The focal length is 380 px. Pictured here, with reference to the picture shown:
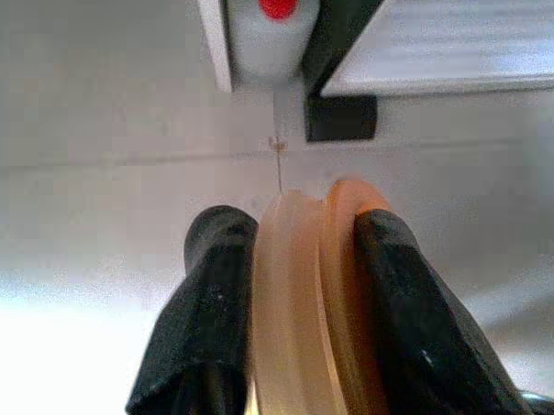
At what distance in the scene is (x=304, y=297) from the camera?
0.238 feet

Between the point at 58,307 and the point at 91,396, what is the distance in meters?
0.158

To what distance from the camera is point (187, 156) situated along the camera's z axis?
2.026ft

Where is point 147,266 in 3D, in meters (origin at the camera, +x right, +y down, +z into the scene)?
(-0.214, 0.096, 0.611)

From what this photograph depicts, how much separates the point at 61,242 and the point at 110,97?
0.251 m

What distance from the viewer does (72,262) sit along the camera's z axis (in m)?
0.604

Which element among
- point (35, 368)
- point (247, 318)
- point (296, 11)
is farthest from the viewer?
point (35, 368)

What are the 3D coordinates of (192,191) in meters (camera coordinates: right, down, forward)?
(-0.141, -0.026, 0.618)

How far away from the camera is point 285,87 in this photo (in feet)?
2.038

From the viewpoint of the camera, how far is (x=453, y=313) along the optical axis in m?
0.060

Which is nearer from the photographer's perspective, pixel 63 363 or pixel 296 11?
pixel 296 11

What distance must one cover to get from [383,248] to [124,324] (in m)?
0.628

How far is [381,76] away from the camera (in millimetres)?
547

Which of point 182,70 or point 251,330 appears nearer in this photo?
point 251,330

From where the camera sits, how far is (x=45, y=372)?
23.76 inches

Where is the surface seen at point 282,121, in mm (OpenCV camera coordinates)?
(9, -145, 625)

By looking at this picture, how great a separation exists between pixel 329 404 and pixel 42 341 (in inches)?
27.32

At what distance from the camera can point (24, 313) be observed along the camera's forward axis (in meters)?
0.598

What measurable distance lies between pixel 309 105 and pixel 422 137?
0.209 m

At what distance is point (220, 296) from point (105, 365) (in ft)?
2.150

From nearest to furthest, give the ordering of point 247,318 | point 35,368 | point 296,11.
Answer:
1. point 247,318
2. point 296,11
3. point 35,368

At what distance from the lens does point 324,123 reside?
23.34 inches
